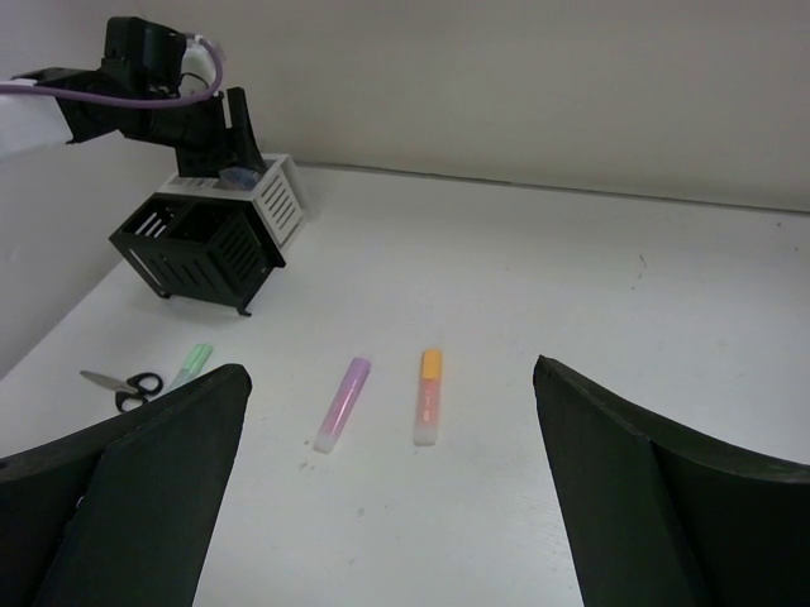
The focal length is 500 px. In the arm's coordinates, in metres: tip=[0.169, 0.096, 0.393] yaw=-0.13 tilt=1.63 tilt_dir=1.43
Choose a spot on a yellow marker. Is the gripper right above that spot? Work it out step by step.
Yellow marker: at (425, 430)
Spot straight below the gripper: below the image
Error right in the image ≈ -0.053 m
Error up in the image ≈ 0.188 m
Image right, in the arm's axes = (cos(yaw), sin(yaw)) = (cos(-0.13), sin(-0.13)) = (0.992, -0.130)
Image up, in the arm's axes = (-sin(yaw), cos(yaw)) = (0.130, 0.992)
Move = error right × image right + error up × image up = -0.053 × (0.992, -0.130) + 0.188 × (0.130, 0.992) = (-0.028, 0.193) m
Goal = tip + move = (0.169, 0.096) + (-0.028, 0.193) = (0.141, 0.289) m
Length of the move = √((-0.028)² + 0.193²) = 0.195 m
Lined up (within 0.02 m)? 0.195 ≥ 0.02, so no
